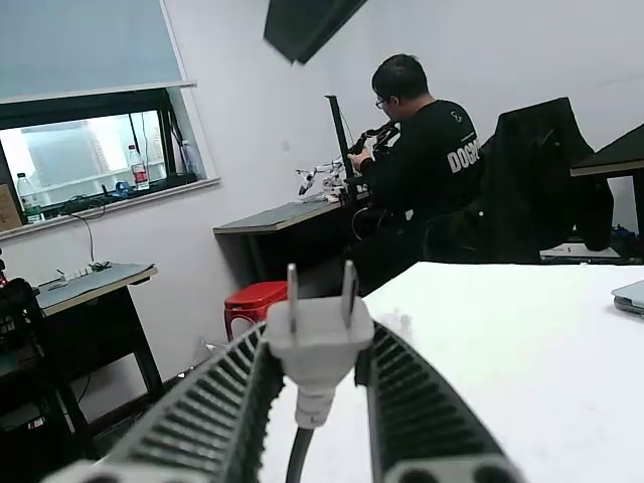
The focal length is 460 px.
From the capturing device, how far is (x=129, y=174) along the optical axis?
2.145 meters

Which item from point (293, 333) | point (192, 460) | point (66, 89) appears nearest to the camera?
point (192, 460)

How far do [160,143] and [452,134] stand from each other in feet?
4.568

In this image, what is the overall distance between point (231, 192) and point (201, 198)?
173 mm

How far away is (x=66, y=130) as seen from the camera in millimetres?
1996

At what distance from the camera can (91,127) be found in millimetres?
2051

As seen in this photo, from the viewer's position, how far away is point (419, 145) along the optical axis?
61.04 inches

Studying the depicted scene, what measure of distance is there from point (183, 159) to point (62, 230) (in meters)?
0.659

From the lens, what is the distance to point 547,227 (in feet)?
4.673

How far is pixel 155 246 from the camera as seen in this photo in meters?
2.134

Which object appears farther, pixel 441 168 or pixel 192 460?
pixel 441 168

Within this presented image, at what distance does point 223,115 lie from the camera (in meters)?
2.378

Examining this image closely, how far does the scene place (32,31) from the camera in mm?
1838

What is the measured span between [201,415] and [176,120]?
2.357 metres

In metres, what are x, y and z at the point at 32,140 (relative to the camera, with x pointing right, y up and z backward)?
(-1.167, 0.404, -1.918)

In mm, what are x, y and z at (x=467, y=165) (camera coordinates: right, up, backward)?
(526, 242, -1551)

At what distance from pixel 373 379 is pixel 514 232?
1.402 m

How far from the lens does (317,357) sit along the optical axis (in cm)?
11.7

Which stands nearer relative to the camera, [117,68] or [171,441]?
[171,441]

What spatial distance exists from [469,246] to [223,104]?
1523mm

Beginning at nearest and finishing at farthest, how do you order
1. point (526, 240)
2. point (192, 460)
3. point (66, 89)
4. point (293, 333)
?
point (192, 460)
point (293, 333)
point (526, 240)
point (66, 89)

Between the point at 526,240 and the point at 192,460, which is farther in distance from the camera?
the point at 526,240

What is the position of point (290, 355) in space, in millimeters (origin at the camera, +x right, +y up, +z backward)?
(-6, -30, -116)
